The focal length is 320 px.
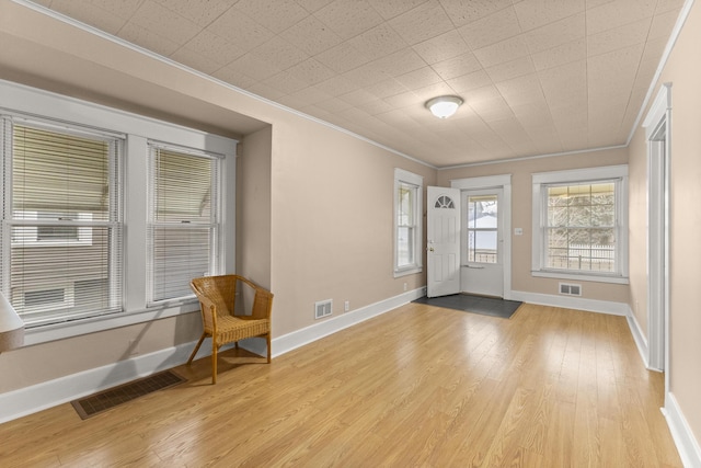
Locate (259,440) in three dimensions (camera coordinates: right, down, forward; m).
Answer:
(-0.56, 1.26, 1.96)

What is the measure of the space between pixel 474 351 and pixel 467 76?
2.62m

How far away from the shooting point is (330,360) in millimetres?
3135

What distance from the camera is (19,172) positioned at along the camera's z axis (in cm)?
225

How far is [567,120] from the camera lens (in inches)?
143

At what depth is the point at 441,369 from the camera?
2.91m

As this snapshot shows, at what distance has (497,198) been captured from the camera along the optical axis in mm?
5895

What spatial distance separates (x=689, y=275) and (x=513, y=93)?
1.96 m

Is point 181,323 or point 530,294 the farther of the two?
point 530,294

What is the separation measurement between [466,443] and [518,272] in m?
4.27

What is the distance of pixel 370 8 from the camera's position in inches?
72.6

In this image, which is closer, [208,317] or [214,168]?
[208,317]

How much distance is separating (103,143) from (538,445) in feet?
12.5

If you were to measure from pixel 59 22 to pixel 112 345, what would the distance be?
7.50ft

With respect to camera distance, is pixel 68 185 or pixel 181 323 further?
pixel 181 323

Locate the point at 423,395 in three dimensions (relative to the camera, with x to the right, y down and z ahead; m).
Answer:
(0.56, 1.24, 2.48)

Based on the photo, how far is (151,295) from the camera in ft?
9.57

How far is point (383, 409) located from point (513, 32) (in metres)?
2.67

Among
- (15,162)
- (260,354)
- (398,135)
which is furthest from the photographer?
(398,135)

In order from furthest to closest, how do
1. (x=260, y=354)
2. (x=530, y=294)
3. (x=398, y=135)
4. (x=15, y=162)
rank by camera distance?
(x=530, y=294), (x=398, y=135), (x=260, y=354), (x=15, y=162)

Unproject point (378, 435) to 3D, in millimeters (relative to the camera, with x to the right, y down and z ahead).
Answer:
(174, 1259, 2004)

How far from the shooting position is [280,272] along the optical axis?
331 cm

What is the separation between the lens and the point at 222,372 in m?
2.87
